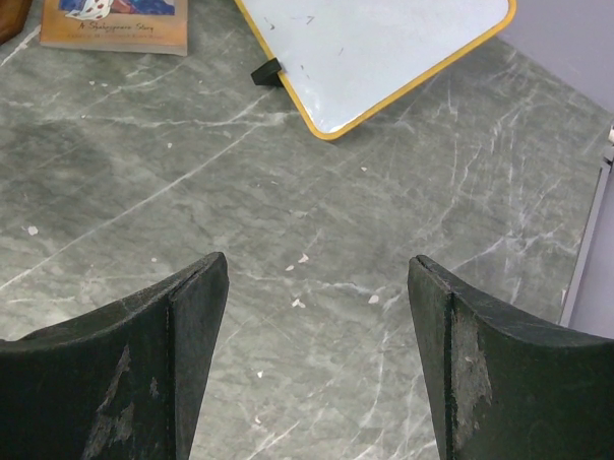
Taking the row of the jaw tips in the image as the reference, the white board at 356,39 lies above it.
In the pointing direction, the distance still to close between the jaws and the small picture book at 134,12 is 31.8cm.
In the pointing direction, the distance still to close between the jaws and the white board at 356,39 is 28.2cm.
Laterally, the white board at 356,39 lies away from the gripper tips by 2.4cm right.
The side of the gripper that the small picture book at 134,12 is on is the left.
